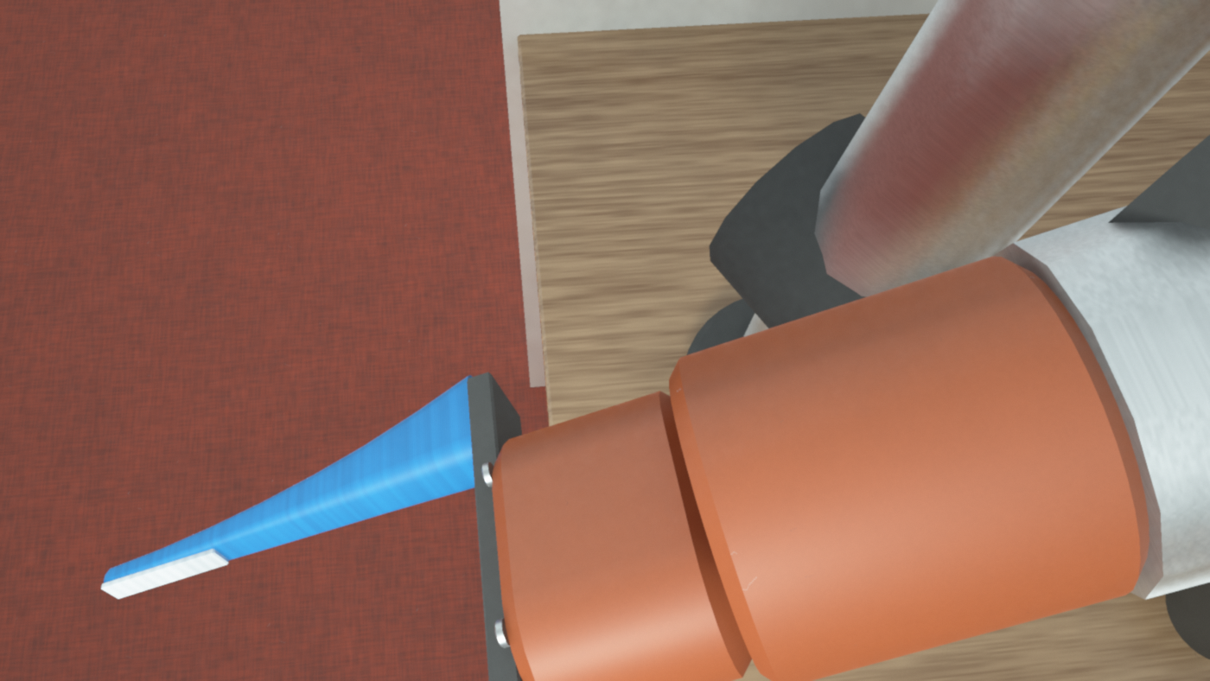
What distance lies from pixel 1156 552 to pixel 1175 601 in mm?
441

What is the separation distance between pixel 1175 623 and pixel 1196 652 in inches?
0.70

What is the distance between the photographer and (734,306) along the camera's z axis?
1.791 ft

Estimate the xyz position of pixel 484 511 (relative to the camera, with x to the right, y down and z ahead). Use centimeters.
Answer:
(-2.4, 3.4, 19.4)

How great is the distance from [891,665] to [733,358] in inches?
15.70

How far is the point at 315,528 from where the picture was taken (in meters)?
0.22

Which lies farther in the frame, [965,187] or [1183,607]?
[1183,607]

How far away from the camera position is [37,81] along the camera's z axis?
1478mm

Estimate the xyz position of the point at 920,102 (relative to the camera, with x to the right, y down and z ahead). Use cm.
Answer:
(9.4, -7.1, 28.8)

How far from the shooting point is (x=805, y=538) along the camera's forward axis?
0.502 feet

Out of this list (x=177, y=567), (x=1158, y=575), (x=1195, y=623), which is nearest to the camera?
(x=1158, y=575)

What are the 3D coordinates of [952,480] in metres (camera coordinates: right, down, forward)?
(0.054, 0.022, 0.150)

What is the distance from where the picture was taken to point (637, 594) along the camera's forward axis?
0.16m

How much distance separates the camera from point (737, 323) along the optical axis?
0.54m

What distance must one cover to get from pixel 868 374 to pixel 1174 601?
470mm

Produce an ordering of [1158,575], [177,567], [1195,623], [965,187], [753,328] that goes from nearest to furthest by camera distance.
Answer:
[1158,575], [177,567], [965,187], [753,328], [1195,623]

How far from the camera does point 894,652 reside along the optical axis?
0.544ft

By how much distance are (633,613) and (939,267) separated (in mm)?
209

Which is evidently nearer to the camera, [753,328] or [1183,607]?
[753,328]

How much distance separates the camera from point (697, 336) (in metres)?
0.54

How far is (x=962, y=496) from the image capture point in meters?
0.15

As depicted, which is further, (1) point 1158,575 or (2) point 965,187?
(2) point 965,187

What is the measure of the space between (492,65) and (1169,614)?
49.58 inches
